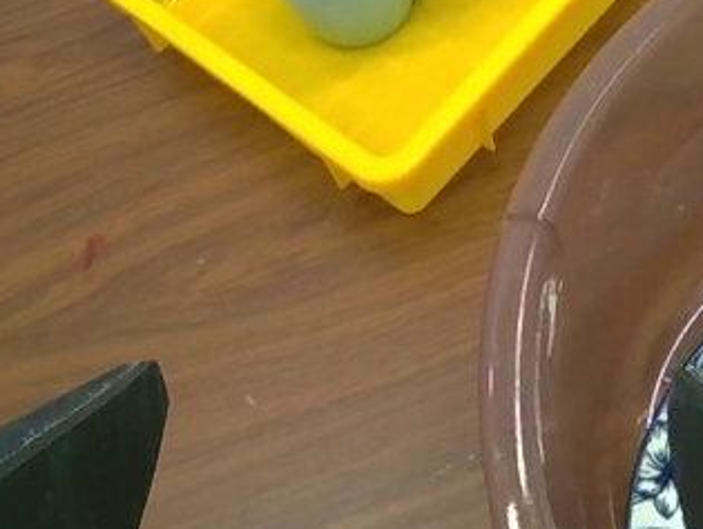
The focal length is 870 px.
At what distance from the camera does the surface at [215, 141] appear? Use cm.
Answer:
47.3 centimetres
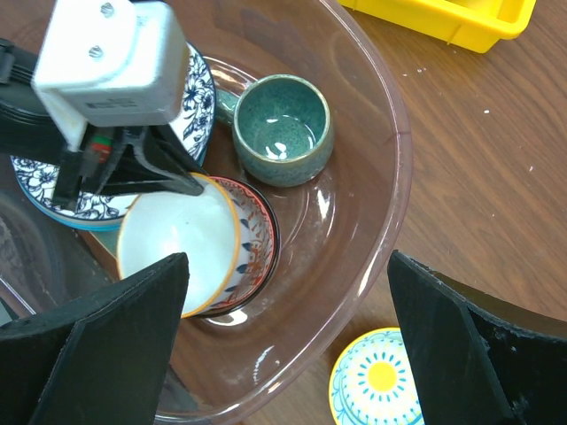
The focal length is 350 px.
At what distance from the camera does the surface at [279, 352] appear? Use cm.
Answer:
38.8 centimetres
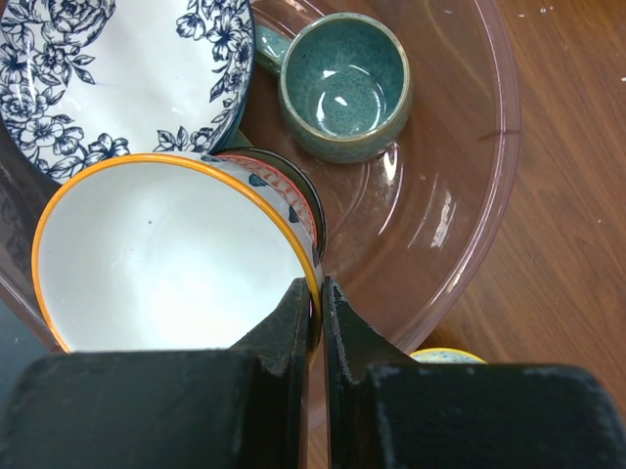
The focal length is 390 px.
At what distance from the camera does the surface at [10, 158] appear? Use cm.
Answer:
31.9 centimetres
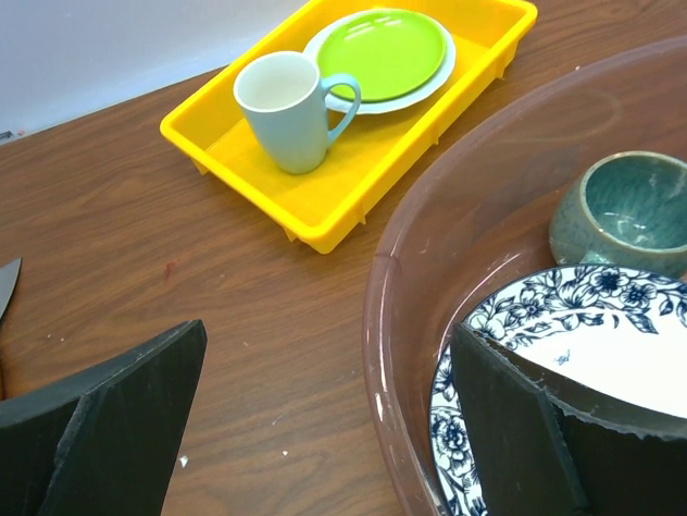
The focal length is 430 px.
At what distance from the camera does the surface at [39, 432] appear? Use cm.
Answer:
6.9 centimetres
